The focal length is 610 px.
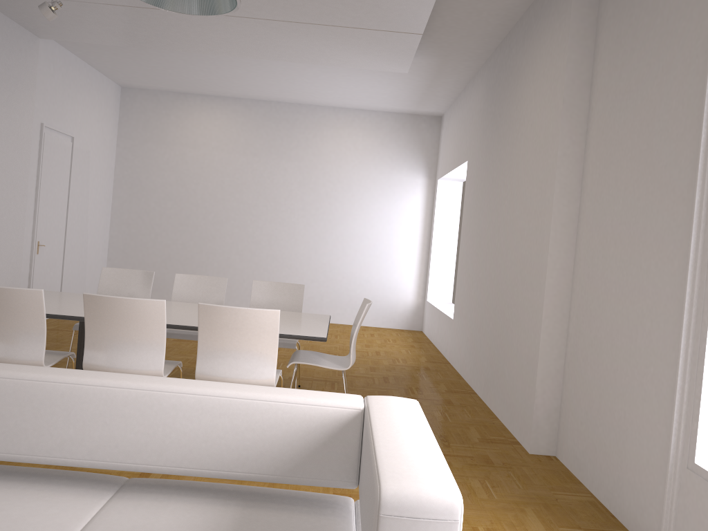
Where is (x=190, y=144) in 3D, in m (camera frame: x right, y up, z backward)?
(-2.64, 1.75, -9.88)

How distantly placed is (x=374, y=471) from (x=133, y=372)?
8.44 ft

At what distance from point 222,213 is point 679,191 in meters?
7.88

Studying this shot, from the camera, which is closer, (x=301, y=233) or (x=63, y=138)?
(x=63, y=138)

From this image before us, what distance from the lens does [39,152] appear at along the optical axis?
743 centimetres

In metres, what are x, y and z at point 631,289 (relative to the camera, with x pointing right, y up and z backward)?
(1.52, -0.20, -3.36)

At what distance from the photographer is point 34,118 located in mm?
7273

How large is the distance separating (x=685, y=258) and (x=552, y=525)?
149 centimetres

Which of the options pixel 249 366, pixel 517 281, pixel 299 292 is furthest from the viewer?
pixel 299 292

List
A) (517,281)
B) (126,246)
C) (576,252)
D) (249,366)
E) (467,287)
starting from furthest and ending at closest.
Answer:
(126,246) > (467,287) > (517,281) > (576,252) > (249,366)

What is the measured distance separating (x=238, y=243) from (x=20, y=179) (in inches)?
146

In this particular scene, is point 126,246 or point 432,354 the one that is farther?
point 126,246

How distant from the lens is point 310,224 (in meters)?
9.94

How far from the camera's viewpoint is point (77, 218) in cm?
865

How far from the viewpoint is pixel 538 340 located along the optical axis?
14.0 ft

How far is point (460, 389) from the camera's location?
237 inches

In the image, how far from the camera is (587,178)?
412cm

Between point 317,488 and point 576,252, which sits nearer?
point 317,488

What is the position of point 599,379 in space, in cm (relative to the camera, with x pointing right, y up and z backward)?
(146, -76, -366)

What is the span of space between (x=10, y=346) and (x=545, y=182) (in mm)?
3635

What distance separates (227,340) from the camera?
357 centimetres

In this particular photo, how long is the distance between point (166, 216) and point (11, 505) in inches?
336

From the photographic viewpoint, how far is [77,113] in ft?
27.5
